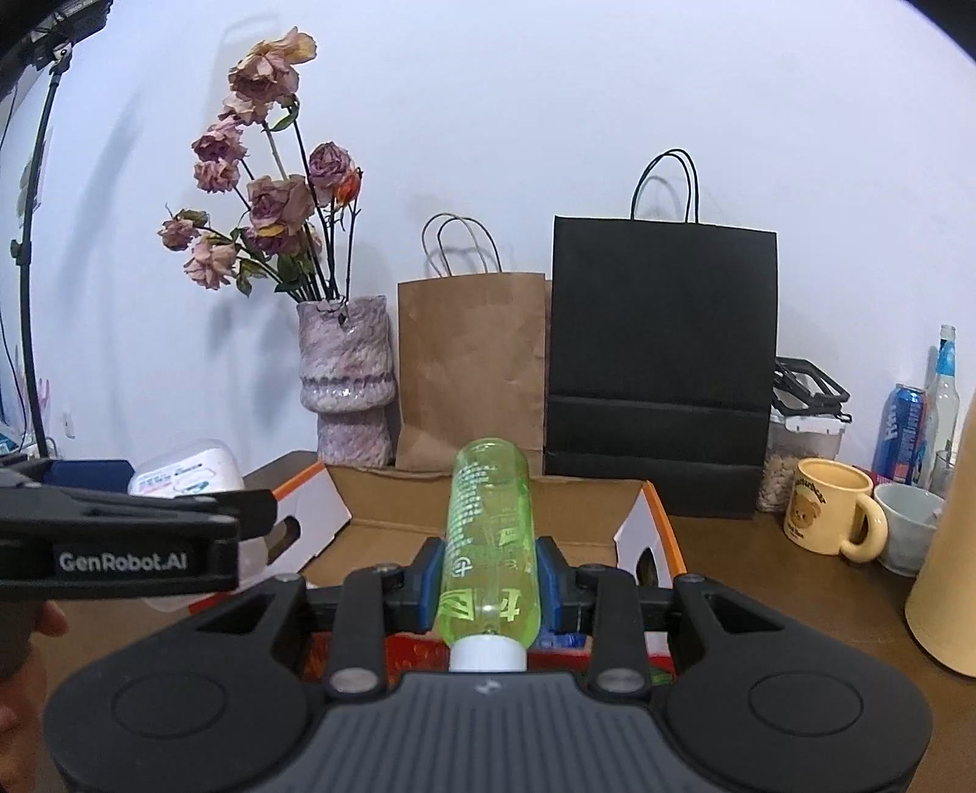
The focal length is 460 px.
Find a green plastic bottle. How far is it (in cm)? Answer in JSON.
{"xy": [489, 615], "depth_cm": 10.8}
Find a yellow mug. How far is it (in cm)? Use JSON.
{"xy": [831, 502], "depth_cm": 36.2}
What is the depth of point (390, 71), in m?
0.521
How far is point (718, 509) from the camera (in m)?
0.475
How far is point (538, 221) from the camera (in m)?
0.551
